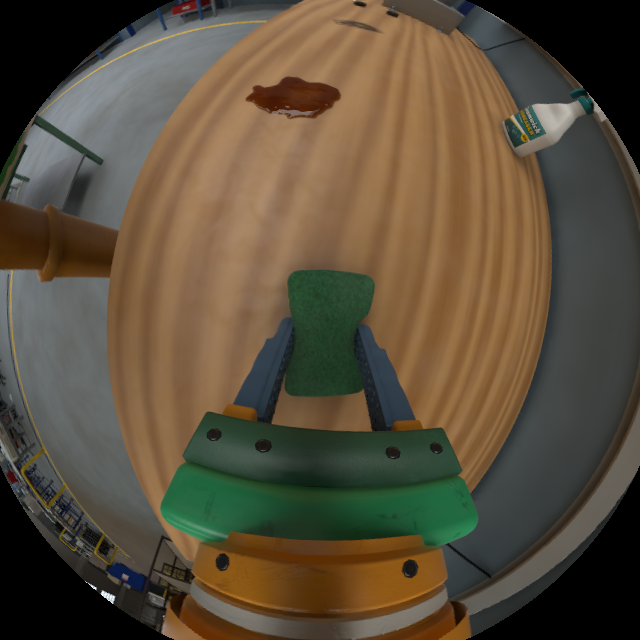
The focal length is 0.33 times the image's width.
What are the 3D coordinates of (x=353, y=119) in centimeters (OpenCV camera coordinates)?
(3.7, -22.1, 15.7)

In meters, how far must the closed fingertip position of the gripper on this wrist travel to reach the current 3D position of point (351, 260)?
0.066

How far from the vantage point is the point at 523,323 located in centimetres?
23.5

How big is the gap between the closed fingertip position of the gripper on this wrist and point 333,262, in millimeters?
59

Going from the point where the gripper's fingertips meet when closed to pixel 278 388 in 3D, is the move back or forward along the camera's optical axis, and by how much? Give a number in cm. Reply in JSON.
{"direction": "back", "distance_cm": 6.5}

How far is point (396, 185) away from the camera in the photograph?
17.5 cm

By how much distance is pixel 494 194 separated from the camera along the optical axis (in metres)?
0.196

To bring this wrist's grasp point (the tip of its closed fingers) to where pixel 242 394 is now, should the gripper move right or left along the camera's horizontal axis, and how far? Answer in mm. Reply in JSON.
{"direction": "left", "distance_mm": 37}

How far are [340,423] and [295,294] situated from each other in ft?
0.466

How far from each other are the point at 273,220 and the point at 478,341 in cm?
27.3

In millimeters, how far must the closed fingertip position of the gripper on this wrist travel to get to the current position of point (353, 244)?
80

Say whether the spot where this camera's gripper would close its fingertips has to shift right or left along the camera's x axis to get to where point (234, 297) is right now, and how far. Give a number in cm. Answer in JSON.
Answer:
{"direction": "left", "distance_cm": 7.7}

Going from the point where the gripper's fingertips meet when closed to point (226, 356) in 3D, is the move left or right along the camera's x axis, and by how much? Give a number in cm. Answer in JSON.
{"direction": "left", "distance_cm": 8.8}

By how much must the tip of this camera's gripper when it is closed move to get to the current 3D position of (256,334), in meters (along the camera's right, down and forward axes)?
(-0.059, 0.004, 0.008)

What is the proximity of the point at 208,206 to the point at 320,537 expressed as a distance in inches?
8.55

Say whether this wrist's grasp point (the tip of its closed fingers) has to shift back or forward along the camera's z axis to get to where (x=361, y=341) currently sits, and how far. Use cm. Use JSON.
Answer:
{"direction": "back", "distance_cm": 2.8}

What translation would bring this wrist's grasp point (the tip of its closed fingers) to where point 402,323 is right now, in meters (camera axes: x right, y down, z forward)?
(0.076, -0.005, 0.027)

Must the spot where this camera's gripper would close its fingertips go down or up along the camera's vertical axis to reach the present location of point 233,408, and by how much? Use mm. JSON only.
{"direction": "down", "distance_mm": 25}

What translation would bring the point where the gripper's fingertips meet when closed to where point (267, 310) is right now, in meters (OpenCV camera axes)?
(-0.049, -0.016, 0.006)

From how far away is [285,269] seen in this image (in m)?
0.172
